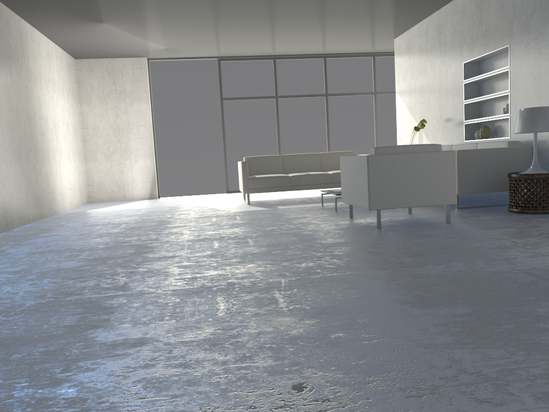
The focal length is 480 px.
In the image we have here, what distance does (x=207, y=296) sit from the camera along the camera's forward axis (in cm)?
217

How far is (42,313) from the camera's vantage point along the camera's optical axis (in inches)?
81.5

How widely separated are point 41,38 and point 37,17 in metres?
0.72

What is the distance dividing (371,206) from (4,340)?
273 cm

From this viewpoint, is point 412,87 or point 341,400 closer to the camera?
point 341,400

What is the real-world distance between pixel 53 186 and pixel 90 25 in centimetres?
224

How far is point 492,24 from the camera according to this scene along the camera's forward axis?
5.32 meters

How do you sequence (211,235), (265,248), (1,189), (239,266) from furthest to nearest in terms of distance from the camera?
(1,189)
(211,235)
(265,248)
(239,266)

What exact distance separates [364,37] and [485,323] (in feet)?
22.9

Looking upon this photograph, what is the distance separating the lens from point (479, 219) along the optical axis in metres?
4.02

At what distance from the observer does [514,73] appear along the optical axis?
5.01m

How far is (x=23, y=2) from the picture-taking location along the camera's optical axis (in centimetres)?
534

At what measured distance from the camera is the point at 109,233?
4.46 m

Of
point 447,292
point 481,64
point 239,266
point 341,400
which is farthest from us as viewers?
point 481,64

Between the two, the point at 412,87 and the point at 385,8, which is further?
the point at 412,87

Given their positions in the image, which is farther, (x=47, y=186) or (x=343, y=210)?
(x=47, y=186)

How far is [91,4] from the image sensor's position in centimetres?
550

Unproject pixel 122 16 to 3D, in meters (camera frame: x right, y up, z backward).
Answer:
(-1.93, 2.40, -6.03)

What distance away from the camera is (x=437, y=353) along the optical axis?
1437 millimetres

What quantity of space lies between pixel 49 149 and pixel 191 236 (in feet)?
12.1

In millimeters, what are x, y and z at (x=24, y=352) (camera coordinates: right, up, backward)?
(-855, -501, -1625)

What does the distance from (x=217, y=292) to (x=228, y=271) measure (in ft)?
1.39

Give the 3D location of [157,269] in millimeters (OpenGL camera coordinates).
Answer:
(-689, -372, -2811)
